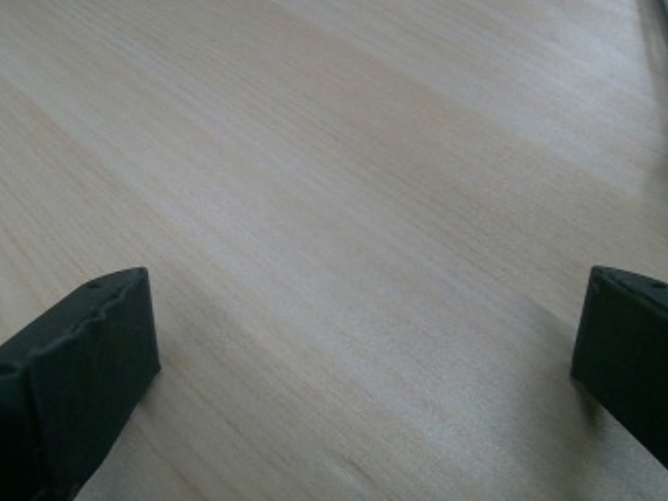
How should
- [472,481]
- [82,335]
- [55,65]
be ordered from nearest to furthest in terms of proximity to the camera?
[82,335], [472,481], [55,65]

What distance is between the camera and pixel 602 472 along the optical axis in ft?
0.296

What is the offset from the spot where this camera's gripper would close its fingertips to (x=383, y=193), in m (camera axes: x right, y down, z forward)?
(0.007, -0.022, 0.007)

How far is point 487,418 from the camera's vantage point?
9.4 centimetres

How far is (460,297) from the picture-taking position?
0.350ft

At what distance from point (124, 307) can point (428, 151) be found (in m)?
0.089

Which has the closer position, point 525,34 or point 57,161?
point 57,161

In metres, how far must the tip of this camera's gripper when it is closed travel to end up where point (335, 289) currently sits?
0.008

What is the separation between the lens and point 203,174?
0.121m

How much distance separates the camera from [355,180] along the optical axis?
0.397 feet

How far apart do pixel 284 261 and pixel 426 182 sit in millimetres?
44

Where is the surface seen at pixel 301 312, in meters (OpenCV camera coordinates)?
(-0.008, 0.014, 0.104)

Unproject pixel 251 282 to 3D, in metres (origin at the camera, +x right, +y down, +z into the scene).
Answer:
(-0.020, 0.008, 0.107)

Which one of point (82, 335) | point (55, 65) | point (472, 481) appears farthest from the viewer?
point (55, 65)

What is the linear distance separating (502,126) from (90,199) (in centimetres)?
11.5

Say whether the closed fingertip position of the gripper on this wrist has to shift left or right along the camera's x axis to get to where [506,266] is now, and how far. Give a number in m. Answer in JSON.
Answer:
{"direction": "right", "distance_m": 0.036}

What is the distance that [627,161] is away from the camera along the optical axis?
126mm

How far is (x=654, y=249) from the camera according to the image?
0.372ft

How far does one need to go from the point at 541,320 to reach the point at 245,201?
77mm

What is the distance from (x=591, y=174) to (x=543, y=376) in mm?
59

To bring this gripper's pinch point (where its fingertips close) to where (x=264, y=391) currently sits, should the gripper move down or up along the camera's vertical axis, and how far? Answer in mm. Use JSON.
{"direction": "down", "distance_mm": 23}

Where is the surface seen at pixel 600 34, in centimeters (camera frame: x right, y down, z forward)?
(8.7, -7.1, 15.1)

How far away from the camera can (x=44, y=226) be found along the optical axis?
113 millimetres

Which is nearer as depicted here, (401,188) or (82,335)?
(82,335)

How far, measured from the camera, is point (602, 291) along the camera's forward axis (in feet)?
0.252

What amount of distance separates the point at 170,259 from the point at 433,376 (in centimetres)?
6.7
